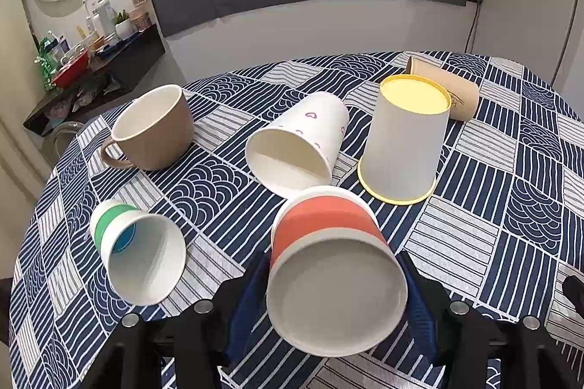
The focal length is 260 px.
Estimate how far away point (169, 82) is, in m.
0.877
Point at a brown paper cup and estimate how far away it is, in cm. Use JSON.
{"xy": [464, 92], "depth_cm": 25.4}
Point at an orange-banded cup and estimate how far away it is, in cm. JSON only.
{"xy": [336, 292], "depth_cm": 9.1}
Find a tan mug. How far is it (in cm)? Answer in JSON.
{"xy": [154, 131], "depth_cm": 21.6}
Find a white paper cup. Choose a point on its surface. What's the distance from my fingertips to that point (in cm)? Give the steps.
Where the fingertips would meet: pixel (329, 260), depth: about 13.1 cm
White paper cup: pixel (291, 156), depth: about 21.8 cm
Forward = object depth - fingertip depth = 21.8 - 13.1 = 8.7 cm
Right of the fingertips: about -3.2 cm
Down from the fingertips: about -6.5 cm
Straight-line distance = sqrt(forward^2 + right^2 + down^2) = sqrt(8.7^2 + (-3.2)^2 + (-6.5)^2) = 11.3 cm
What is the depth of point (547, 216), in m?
0.202
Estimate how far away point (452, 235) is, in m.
0.203
